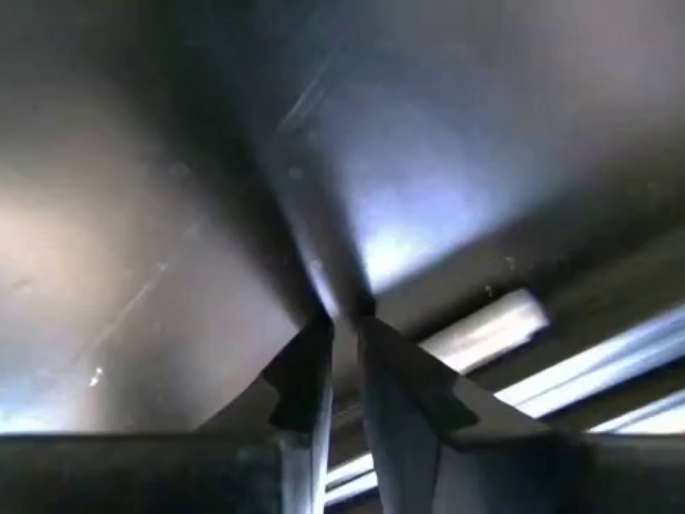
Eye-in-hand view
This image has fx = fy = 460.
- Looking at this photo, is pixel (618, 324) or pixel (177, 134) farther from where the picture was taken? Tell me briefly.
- Pixel (618, 324) is the farther one.
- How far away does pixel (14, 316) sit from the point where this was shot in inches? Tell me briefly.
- Depth: 3.1 inches.
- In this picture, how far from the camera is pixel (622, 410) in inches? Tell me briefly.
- The depth is 4.7 inches.
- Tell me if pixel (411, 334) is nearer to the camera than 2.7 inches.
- No.
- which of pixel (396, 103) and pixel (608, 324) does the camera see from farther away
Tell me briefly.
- The more distant is pixel (608, 324).
